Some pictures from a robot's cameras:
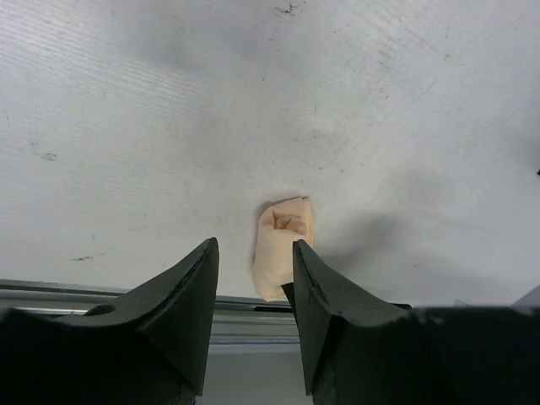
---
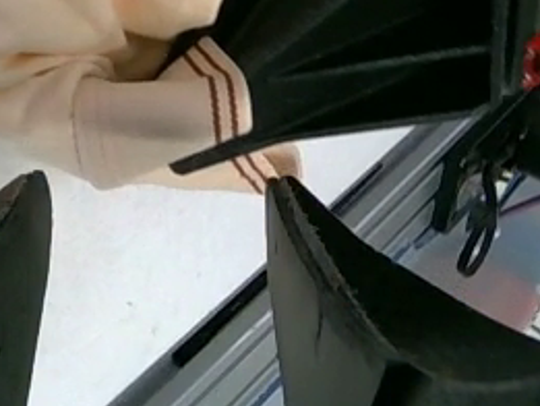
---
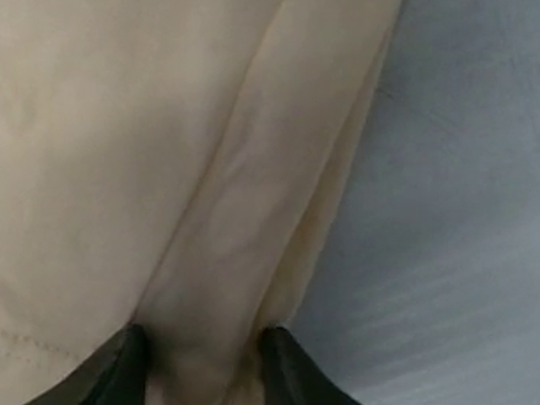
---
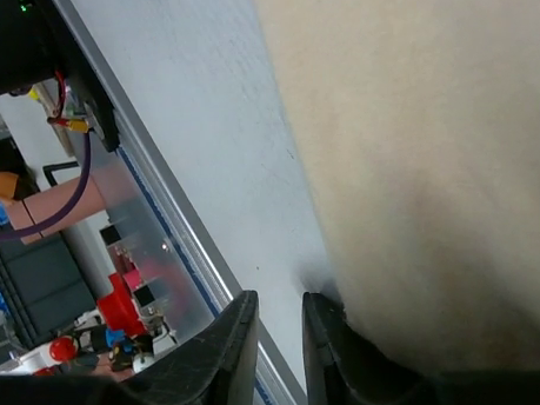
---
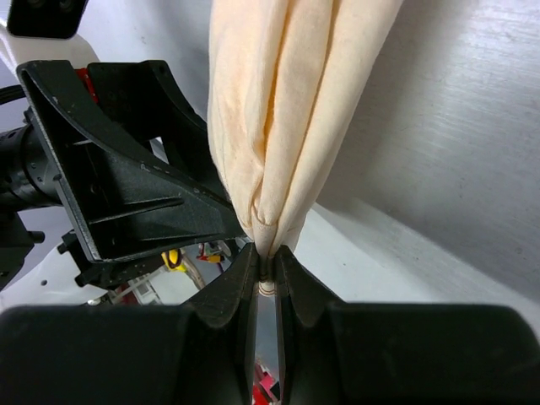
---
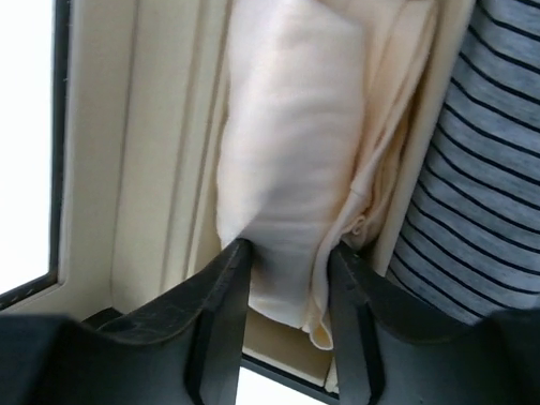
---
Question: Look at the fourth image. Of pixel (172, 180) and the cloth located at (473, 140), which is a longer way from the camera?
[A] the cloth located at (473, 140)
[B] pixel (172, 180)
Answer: [B]

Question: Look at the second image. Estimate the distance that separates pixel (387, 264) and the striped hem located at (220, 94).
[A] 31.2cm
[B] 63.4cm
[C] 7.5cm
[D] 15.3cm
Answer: [C]

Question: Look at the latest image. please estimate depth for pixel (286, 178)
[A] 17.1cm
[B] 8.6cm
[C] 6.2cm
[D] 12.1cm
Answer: [D]

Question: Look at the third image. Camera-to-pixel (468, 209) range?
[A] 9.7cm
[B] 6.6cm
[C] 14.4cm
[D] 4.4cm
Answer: [C]

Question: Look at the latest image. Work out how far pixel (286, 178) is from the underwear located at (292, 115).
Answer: 1.8cm.

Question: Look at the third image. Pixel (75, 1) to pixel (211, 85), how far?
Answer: 2.8cm.

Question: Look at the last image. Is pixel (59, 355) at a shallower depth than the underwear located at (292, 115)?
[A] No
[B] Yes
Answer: [B]

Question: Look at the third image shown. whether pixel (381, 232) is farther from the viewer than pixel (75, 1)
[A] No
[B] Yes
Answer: [B]

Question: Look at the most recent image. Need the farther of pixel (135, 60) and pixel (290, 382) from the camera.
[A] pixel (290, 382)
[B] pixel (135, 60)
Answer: [A]

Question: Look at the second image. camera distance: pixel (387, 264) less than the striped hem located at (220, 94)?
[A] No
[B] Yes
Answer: [B]

